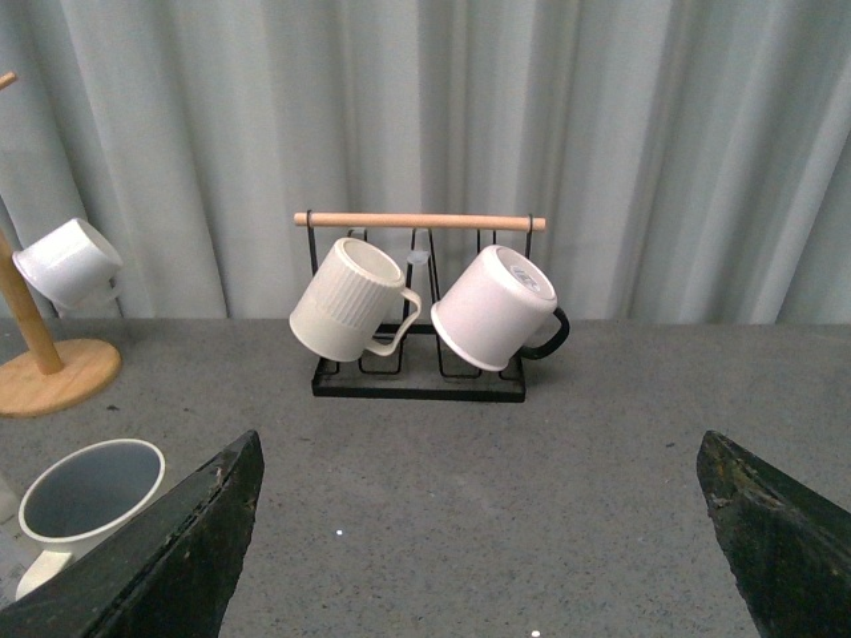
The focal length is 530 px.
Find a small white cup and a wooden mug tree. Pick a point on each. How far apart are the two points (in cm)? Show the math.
Small white cup: at (72, 262), depth ≈ 51.5 cm
Wooden mug tree: at (51, 378), depth ≈ 57.4 cm
Offset in the image plane ≈ 13.5 cm
Depth offset = 57.4 − 51.5 = 5.9 cm
Straight-line distance = √(offset in the image plane² + depth offset²) = √(13.5² + 5.9²) = 14.7 cm
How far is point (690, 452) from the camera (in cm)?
49.3
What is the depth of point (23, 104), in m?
0.56
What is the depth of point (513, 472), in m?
0.47
